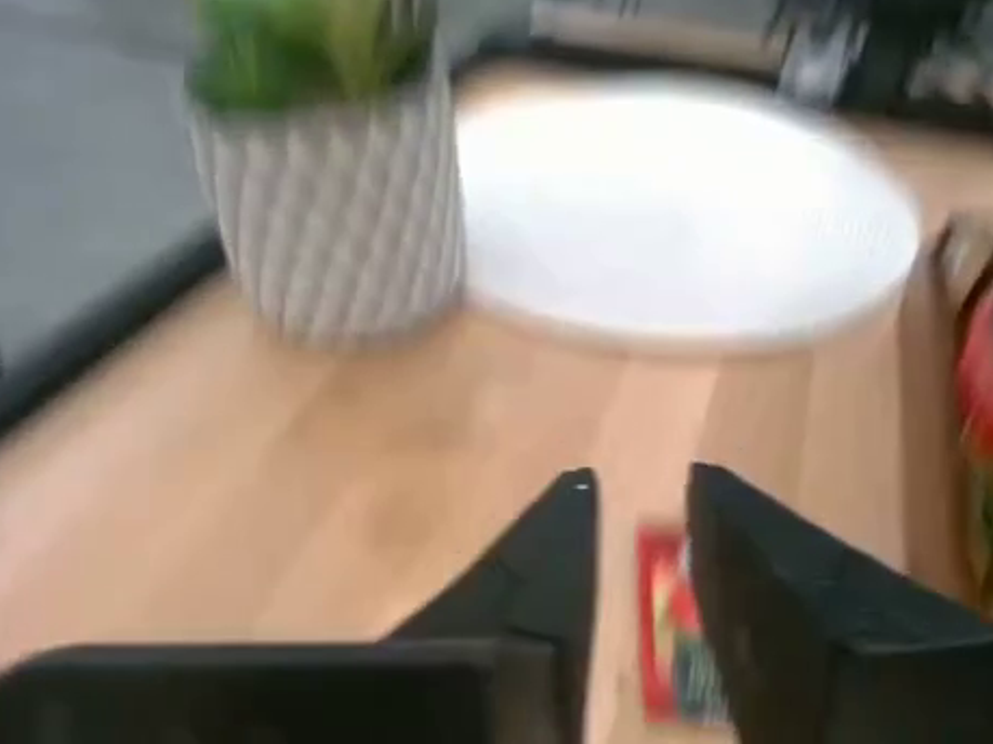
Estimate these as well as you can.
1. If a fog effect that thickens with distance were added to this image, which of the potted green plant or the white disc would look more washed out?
the white disc
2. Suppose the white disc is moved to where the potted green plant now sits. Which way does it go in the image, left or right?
left
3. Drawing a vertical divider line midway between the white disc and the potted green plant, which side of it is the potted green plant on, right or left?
left
